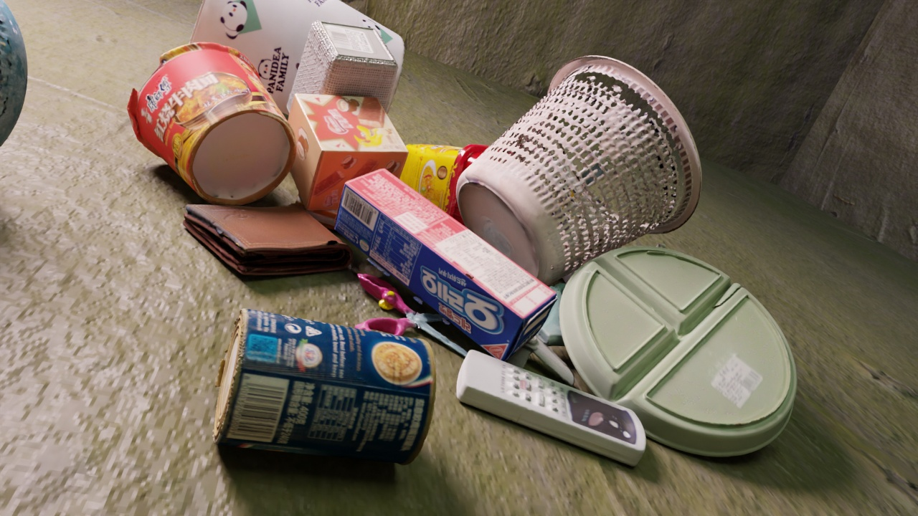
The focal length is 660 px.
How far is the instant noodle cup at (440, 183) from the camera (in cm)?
82.9
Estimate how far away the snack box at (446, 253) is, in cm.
57.2
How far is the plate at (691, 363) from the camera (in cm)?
60.7
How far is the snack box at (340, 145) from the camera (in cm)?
67.8
